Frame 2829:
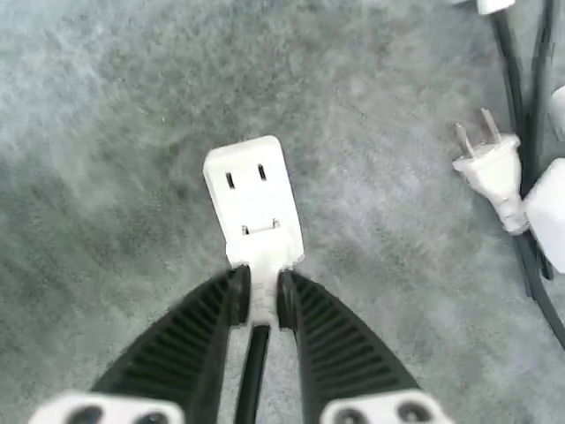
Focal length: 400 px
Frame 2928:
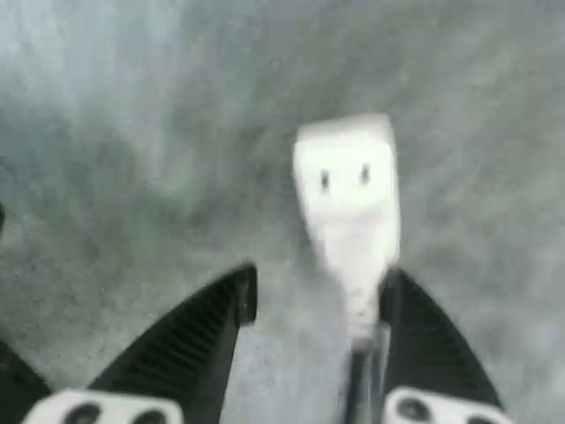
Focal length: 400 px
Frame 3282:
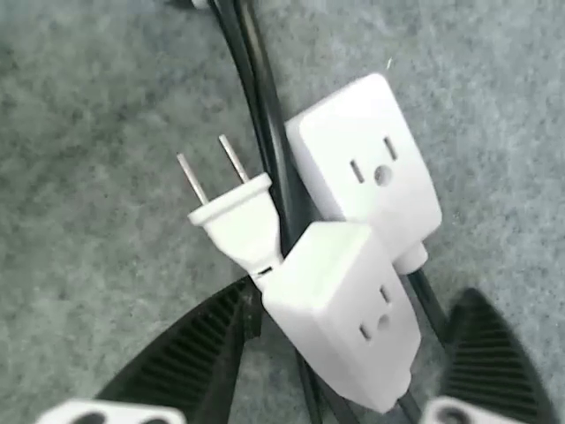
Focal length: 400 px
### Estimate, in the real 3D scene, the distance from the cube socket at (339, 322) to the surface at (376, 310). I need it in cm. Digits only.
1.3

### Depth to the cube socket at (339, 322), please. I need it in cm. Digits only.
9.1

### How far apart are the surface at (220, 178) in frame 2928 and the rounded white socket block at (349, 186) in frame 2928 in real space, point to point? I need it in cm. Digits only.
5.0

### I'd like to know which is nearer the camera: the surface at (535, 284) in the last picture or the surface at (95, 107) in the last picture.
surface at (95, 107) in the last picture

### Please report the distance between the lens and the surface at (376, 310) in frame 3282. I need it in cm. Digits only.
9.9

